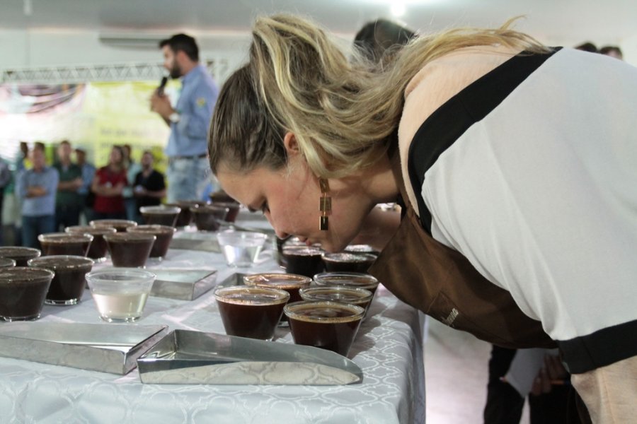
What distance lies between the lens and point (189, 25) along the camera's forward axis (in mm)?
8406

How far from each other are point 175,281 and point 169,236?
0.44 meters

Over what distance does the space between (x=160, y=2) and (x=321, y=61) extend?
6.72 m

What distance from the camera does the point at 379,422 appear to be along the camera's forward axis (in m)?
0.78

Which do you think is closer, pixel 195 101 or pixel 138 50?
pixel 195 101

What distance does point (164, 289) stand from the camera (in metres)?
1.33

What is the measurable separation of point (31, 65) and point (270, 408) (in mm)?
9576

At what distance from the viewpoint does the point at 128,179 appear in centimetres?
758

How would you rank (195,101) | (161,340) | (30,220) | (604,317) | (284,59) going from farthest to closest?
(30,220)
(195,101)
(284,59)
(161,340)
(604,317)

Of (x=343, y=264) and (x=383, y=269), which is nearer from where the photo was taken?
(x=383, y=269)

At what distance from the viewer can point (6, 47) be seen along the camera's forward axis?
30.0ft

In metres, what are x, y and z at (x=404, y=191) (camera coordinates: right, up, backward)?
(0.16, 0.04, -1.14)

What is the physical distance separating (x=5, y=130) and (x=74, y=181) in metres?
2.91

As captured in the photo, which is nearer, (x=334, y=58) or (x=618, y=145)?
(x=618, y=145)

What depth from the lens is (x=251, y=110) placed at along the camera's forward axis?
1.15 metres

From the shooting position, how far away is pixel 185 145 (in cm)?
395

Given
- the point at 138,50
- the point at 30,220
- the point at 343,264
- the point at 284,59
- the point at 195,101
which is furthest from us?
the point at 138,50

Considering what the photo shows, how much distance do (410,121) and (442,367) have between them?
289cm

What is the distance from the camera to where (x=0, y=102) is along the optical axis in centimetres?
940

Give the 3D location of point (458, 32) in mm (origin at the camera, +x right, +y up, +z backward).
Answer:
(231, 296, -1034)

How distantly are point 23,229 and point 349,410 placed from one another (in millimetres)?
6427

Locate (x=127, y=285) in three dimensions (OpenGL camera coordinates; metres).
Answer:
(-0.34, -0.13, -1.13)

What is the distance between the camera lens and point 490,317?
3.58 feet
